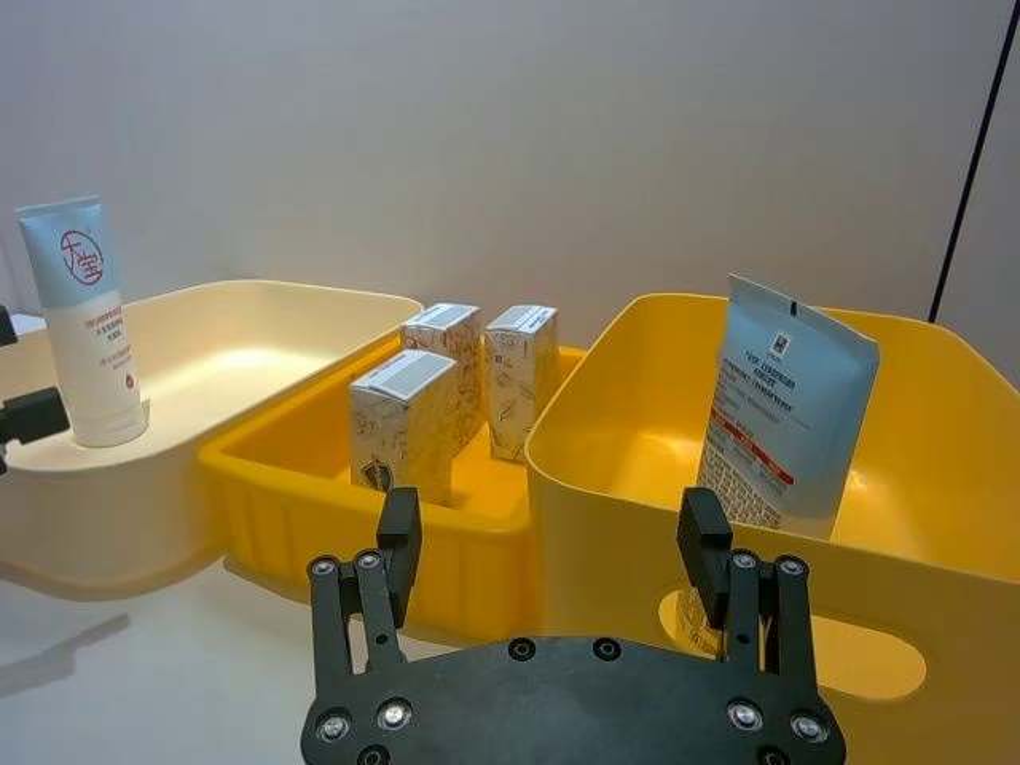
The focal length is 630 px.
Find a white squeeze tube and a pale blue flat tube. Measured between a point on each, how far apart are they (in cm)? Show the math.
White squeeze tube: pixel (80, 319), depth: about 42.3 cm
Pale blue flat tube: pixel (784, 407), depth: about 20.6 cm
Offset in the image plane: about 38.8 cm
Depth offset = 42.3 - 20.6 = 21.7 cm
Straight-line distance = sqrt(offset in the image plane^2 + depth offset^2) = sqrt(38.8^2 + 21.7^2) = 44.5 cm
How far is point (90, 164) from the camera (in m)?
0.67
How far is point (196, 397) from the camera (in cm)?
55.1
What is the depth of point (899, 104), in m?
0.40
